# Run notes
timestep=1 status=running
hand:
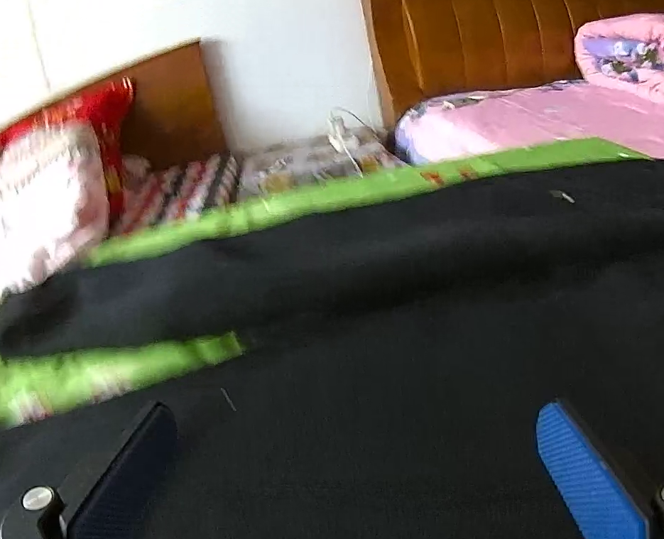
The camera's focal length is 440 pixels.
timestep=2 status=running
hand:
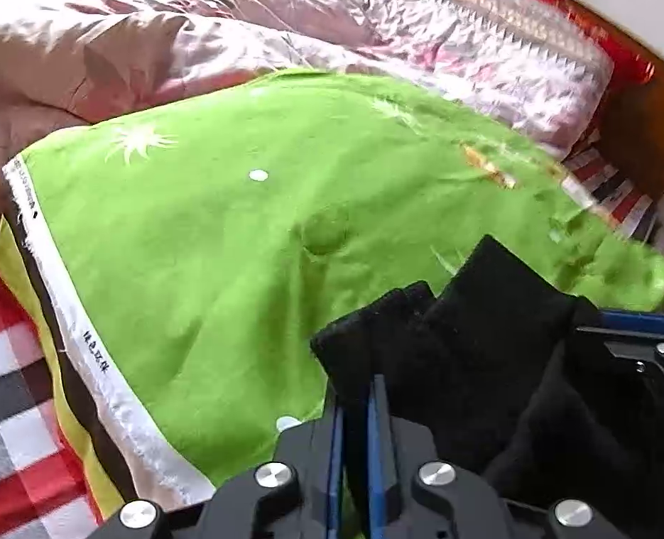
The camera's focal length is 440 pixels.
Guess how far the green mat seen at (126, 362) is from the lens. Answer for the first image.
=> Approx. 14 inches
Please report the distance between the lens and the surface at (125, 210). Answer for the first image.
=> Approx. 50 inches
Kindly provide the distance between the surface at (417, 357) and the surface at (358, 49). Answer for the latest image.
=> Approx. 39 inches
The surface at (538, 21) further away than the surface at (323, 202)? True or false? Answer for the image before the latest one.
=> True
